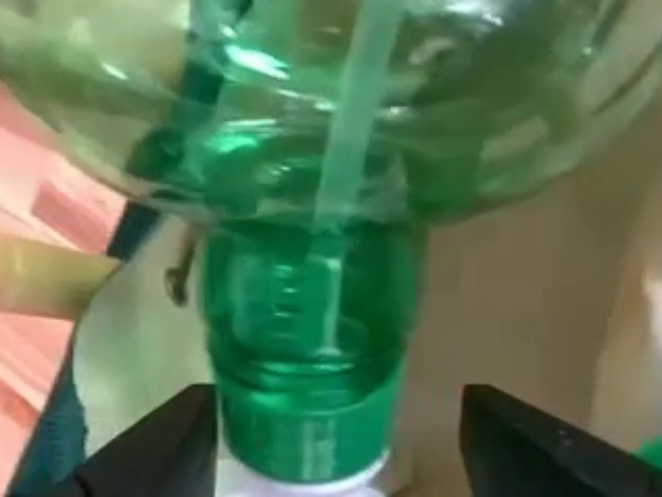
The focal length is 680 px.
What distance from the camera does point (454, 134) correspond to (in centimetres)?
9.4

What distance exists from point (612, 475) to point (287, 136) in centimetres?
5.5

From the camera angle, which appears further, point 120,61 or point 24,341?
point 24,341

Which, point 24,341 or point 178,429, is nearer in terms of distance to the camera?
point 178,429

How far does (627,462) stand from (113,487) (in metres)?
0.056

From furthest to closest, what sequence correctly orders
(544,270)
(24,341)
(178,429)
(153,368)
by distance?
(24,341) → (544,270) → (153,368) → (178,429)

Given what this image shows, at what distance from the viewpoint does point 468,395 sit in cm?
10.2

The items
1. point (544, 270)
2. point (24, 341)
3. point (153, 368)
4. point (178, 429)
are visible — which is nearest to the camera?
point (178, 429)

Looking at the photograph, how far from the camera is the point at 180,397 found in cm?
9.5

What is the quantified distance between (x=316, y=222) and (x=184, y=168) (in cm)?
1.9

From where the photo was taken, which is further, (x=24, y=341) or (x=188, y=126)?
(x=24, y=341)

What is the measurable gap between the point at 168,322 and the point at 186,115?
64mm

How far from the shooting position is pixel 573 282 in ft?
0.797

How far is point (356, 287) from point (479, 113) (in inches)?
1.14

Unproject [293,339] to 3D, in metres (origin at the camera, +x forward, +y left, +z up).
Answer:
(0.098, 0.006, -0.013)

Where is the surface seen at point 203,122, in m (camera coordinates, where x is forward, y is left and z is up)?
(0.088, 0.017, 0.016)

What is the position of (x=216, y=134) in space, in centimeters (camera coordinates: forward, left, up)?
(8.9, 1.5, 1.5)

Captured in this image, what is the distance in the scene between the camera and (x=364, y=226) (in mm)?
97

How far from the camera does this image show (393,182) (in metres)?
0.094

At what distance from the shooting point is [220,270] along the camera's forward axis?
100mm

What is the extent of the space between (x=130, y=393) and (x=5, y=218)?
0.822 ft

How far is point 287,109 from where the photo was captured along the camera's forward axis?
0.087 metres

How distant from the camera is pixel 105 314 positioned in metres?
0.141
